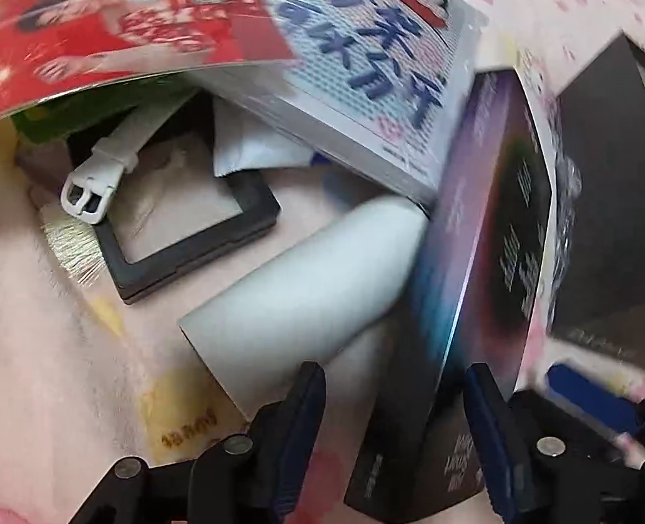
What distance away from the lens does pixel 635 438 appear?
125 mm

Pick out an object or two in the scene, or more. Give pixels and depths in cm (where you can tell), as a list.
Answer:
- white roll [306, 293]: 12.2 cm
- white strap [100, 174]: 11.4 cm
- blue cartoon box [343, 55]: 13.2 cm
- red card [81, 49]

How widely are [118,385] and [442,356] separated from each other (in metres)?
0.110

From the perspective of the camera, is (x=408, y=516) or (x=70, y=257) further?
(x=70, y=257)

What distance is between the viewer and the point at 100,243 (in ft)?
0.393

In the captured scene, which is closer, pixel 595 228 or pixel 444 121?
pixel 444 121

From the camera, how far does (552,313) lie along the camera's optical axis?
213 mm

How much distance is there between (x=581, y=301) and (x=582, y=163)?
10.9 centimetres

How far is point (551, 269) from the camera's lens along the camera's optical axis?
21.9cm

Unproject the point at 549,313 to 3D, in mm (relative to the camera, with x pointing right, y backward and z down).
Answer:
(144, -213, 33)

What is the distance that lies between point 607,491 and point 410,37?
0.182 m

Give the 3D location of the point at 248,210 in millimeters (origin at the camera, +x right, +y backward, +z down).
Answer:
(-29, -144, -20)

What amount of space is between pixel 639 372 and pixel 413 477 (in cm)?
28.2

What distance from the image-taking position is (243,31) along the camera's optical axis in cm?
11.2

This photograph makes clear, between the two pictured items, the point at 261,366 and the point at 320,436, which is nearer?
the point at 261,366

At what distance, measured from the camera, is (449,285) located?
0.381 feet

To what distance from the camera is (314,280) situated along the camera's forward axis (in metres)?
0.125

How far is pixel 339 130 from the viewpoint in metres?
0.124
